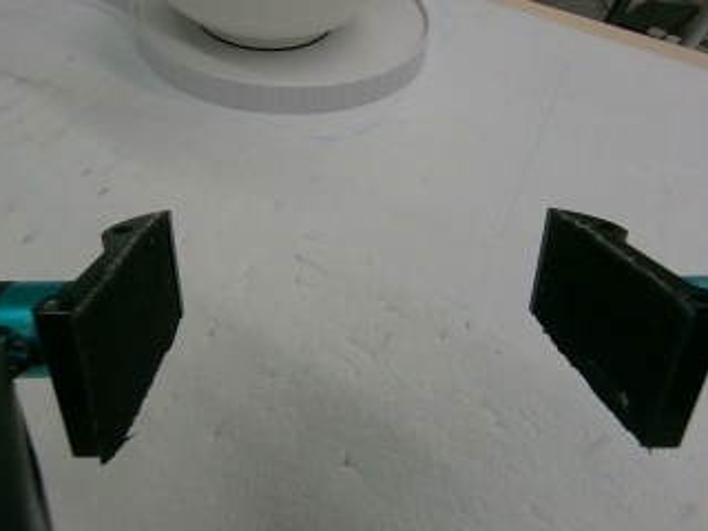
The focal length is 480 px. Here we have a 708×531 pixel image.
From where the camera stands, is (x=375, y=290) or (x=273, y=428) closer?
(x=273, y=428)

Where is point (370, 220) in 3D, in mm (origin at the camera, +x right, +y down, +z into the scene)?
(6, -18, 194)

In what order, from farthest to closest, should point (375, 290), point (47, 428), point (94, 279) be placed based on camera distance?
point (375, 290) > point (47, 428) > point (94, 279)

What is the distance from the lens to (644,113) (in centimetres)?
26.9

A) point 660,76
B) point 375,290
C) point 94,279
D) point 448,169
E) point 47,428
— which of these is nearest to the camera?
point 94,279

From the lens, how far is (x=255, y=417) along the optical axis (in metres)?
0.139

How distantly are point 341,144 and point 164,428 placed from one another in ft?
0.468

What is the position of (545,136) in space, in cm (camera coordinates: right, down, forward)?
(9.4, -6.4, 24.4)

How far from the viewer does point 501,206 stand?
0.683ft

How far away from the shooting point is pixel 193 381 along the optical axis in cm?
14.2

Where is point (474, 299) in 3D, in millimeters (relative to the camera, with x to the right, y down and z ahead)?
(43, 12, 176)

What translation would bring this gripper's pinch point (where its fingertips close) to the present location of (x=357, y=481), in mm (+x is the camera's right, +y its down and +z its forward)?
(0, 53, 19)

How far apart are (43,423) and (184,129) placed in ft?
0.452

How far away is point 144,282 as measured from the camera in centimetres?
8.9

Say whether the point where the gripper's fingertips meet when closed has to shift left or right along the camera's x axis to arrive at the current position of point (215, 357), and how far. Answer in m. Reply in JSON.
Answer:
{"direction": "left", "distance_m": 0.044}

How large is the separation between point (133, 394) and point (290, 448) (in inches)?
2.49

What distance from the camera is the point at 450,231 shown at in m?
0.195

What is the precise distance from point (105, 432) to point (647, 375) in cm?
8.7

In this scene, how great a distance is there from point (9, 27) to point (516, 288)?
0.294 meters

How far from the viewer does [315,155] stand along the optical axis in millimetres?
213

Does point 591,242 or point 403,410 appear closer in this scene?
point 591,242

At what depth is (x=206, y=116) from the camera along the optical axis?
0.222 metres

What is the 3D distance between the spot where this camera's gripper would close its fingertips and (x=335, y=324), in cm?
5.1

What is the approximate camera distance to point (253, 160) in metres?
0.206

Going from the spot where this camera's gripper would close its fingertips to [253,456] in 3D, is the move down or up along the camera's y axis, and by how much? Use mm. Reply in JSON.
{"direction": "down", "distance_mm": 47}

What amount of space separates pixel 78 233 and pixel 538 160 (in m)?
0.201
